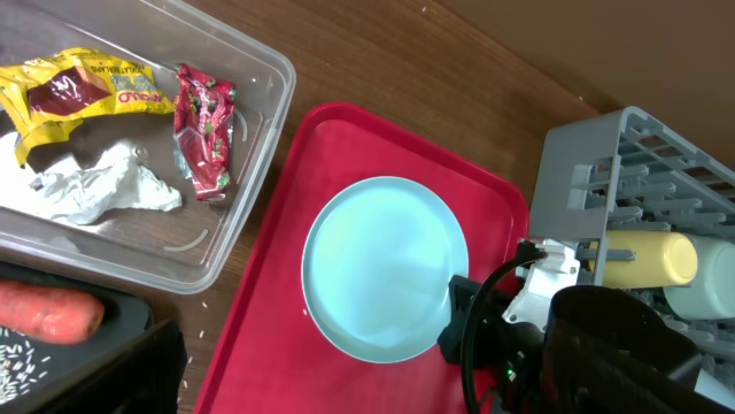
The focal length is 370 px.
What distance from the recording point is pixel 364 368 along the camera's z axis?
1.229ft

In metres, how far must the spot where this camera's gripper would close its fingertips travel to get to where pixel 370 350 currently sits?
0.294

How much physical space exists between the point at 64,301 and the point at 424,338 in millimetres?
310

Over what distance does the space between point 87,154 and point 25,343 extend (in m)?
0.151

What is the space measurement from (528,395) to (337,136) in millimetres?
284

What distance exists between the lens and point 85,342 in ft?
0.959

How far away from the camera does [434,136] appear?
44.0 cm

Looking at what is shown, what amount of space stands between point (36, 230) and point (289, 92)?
22.4cm

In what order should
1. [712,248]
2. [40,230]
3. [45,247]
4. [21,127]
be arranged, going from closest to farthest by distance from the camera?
[45,247] < [21,127] < [40,230] < [712,248]

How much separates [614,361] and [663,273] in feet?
1.394

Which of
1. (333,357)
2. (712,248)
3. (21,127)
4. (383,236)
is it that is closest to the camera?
(21,127)

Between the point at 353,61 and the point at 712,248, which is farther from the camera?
the point at 712,248

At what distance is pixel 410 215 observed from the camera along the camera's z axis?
40.9 cm

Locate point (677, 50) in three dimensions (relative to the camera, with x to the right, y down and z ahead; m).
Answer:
(0.353, -0.180, 0.421)

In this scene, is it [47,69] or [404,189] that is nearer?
[47,69]

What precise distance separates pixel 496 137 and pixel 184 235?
37.6 centimetres

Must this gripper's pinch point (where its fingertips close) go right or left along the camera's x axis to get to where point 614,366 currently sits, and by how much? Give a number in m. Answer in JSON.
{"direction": "right", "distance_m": 0.048}

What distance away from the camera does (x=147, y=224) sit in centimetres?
32.0

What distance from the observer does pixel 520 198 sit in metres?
0.457

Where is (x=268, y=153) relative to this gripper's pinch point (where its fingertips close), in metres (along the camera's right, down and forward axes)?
(-0.074, -0.075, 0.185)

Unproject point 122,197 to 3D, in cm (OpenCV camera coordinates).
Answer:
(-20.3, -0.9, 30.6)

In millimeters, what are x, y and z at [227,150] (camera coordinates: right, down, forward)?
(-127, -53, 338)

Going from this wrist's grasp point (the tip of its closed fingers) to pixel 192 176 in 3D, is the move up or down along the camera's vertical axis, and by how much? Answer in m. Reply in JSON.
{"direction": "up", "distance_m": 0.060}

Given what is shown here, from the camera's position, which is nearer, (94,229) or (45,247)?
(45,247)

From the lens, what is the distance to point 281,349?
347 mm

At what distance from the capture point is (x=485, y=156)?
18.29 inches

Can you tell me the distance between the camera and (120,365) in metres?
0.071
